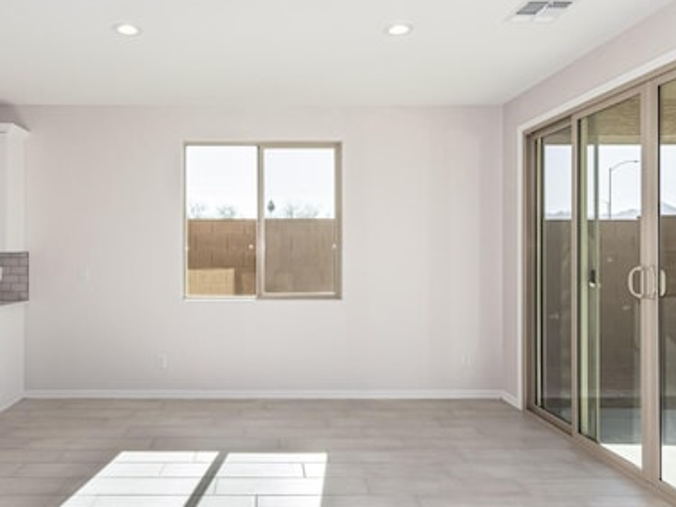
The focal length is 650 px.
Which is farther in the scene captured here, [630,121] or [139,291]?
[139,291]

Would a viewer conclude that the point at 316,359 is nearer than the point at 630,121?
No

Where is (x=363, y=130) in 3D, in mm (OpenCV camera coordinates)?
(202, -1055, 5686)

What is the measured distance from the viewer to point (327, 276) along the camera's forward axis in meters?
5.72

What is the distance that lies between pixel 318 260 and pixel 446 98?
5.61 feet

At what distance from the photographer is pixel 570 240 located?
4.66 metres

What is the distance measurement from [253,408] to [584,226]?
2.78 meters

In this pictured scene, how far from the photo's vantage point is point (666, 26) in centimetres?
353

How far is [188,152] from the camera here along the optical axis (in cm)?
560

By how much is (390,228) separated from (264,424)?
79.4 inches

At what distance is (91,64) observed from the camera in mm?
4204

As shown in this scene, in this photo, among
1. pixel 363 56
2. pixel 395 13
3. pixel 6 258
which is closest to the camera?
pixel 395 13

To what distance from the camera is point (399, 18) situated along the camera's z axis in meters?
3.59

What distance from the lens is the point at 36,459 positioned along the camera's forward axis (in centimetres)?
379

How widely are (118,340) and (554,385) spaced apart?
3485 millimetres

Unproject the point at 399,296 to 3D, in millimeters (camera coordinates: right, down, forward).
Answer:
(511, 374, 5712)

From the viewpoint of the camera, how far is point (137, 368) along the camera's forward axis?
5427 millimetres

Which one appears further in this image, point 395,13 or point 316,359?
point 316,359

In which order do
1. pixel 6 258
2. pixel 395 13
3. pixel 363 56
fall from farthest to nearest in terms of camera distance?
pixel 6 258
pixel 363 56
pixel 395 13

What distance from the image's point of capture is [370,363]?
18.6 feet

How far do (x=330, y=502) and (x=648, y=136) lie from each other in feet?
8.40

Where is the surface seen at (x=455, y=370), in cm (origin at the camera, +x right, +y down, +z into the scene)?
(99, 101, 577)

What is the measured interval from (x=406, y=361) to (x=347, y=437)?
4.52 ft
